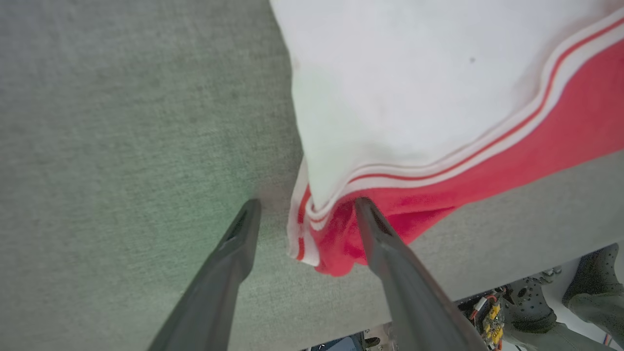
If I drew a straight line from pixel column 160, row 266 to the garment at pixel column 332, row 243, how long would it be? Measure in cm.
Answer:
roughly 7.9 centimeters
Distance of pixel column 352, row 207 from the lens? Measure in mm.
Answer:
roughly 102 millimeters
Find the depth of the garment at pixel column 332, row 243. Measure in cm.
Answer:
roughly 10.7 centimeters
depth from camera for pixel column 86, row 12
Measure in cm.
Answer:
roughly 7.6 centimeters
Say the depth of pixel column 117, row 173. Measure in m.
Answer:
roughly 0.091 meters
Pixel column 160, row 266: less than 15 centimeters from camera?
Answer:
yes
